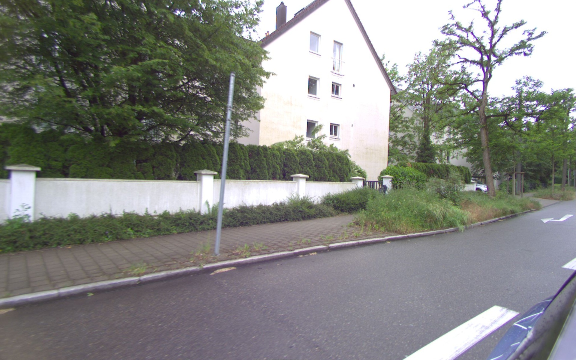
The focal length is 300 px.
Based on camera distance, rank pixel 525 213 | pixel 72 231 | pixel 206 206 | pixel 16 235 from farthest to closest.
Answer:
pixel 525 213, pixel 206 206, pixel 72 231, pixel 16 235

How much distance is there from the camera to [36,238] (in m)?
5.46

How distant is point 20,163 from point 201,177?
3835 mm

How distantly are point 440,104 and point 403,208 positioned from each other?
22577 millimetres

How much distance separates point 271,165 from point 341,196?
3.17 meters

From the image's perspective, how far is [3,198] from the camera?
5.74 meters

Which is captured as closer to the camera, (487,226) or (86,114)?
(86,114)

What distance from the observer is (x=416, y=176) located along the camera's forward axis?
54.3 feet

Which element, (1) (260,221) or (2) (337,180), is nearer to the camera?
(1) (260,221)

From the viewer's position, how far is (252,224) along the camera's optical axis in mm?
8414

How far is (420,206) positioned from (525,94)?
37.2ft

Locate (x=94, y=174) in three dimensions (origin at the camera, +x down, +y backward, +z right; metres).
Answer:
(-0.05, -7.01, -4.45)

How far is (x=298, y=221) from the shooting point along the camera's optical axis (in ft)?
30.6

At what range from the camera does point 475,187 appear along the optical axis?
25772 millimetres

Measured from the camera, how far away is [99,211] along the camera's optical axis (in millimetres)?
6805

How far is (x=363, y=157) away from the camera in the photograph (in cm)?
2144

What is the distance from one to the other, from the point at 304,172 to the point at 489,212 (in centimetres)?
683

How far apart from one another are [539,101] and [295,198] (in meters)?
14.0

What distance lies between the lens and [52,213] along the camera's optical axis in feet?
20.5

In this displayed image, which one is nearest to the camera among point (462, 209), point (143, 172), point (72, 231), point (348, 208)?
point (72, 231)

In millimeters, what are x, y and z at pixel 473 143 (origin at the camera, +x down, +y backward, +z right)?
(-1738, -16443, 10478)

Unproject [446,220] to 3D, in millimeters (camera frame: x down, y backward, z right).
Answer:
(1270, -8992, 4900)

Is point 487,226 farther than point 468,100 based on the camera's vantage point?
No
